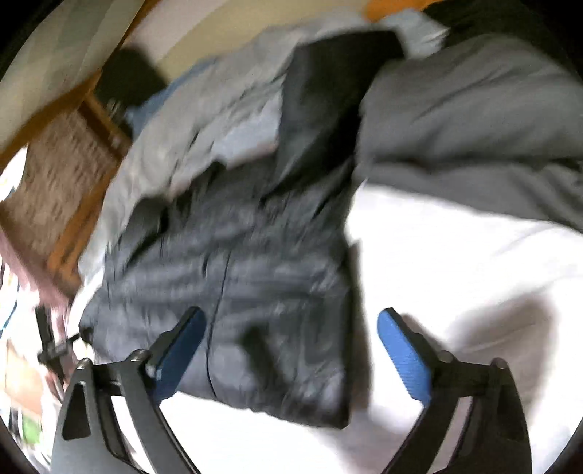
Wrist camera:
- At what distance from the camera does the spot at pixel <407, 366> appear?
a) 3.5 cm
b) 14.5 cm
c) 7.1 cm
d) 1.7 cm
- c
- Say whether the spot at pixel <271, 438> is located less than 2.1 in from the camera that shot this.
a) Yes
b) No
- b
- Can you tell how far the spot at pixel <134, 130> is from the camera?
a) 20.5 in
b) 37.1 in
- b
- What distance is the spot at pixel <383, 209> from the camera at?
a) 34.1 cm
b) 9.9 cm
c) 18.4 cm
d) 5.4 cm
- c
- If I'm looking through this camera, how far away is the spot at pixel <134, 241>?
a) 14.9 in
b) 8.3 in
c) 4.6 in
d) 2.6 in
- a
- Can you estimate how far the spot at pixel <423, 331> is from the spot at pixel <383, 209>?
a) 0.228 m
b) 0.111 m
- b
